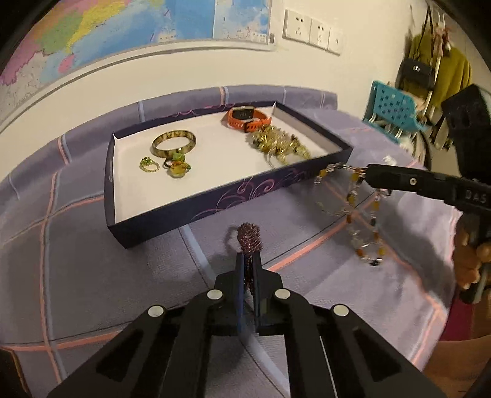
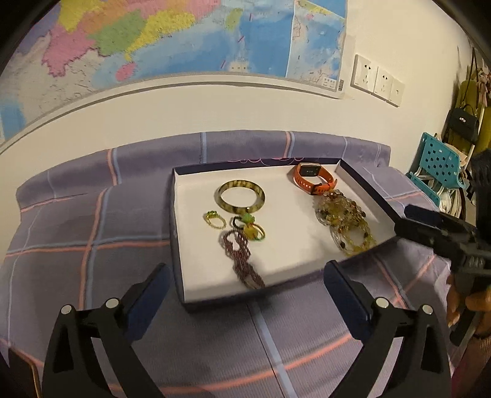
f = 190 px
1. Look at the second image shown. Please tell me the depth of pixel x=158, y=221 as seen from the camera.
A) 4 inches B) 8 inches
B
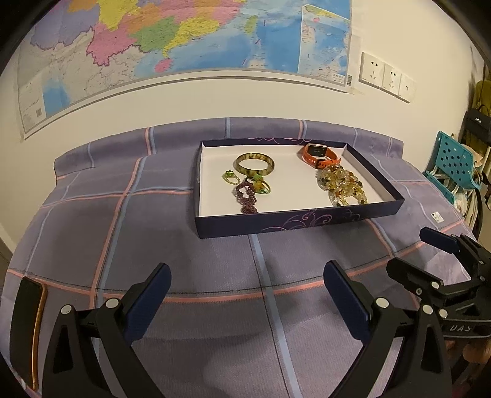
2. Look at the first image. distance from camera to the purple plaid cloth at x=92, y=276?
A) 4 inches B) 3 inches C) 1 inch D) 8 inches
A
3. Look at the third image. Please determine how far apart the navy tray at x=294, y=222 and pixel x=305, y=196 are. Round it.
3 inches
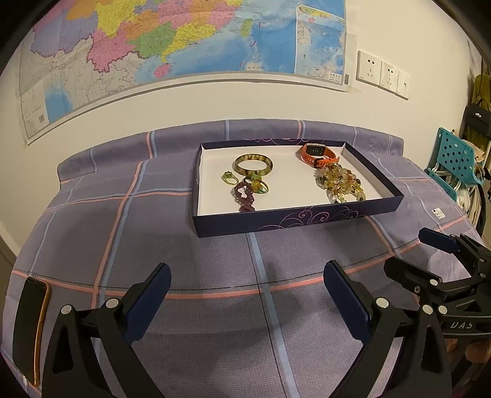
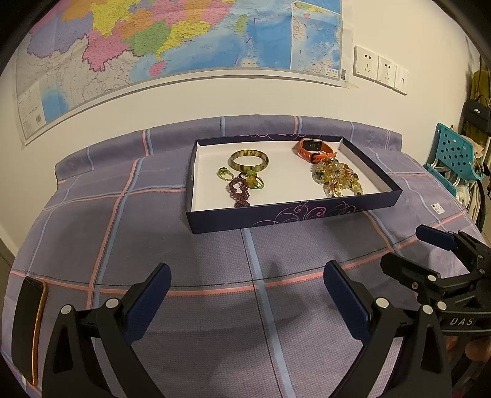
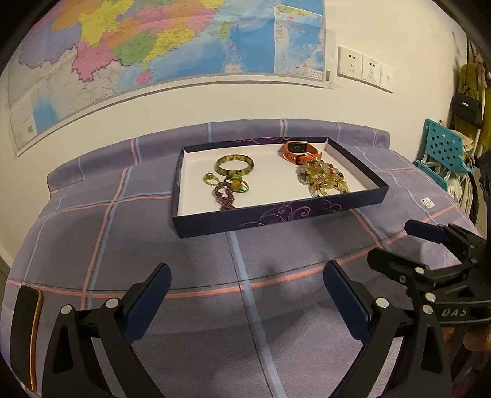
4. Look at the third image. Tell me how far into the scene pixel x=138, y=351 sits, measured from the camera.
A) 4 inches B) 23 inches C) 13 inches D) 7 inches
A
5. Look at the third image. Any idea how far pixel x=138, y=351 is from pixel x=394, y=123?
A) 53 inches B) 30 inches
B
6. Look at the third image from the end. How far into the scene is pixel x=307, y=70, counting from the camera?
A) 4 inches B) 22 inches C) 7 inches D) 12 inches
D
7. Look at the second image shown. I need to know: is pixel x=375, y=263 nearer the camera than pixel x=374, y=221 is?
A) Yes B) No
A
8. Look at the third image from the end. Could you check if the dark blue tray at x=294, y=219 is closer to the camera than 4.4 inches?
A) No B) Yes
A
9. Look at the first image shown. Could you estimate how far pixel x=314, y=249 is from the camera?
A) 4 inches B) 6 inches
B
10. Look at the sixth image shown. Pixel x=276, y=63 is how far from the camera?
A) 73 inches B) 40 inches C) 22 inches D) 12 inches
D
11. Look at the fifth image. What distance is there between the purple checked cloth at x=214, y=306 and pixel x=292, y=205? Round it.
5 inches
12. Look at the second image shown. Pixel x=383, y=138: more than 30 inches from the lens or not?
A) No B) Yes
A
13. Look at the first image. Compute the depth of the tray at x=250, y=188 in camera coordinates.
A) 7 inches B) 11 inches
A
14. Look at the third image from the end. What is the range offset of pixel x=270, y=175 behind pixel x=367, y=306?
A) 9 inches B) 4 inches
A
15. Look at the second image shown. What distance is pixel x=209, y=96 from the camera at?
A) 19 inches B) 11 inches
B
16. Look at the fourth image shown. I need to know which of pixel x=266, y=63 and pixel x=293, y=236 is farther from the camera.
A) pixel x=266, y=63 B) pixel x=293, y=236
A
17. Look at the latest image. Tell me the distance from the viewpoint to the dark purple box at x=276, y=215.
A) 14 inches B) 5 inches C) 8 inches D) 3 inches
C
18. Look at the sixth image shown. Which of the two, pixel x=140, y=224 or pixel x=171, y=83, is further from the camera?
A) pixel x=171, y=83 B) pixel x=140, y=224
A
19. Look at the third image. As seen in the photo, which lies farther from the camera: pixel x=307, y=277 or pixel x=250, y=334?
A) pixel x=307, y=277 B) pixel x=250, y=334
A
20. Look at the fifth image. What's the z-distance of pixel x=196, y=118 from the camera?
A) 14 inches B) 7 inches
A
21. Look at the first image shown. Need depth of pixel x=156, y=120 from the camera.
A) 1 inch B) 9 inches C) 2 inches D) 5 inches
B
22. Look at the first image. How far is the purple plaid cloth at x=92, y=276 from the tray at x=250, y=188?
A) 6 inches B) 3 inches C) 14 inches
A
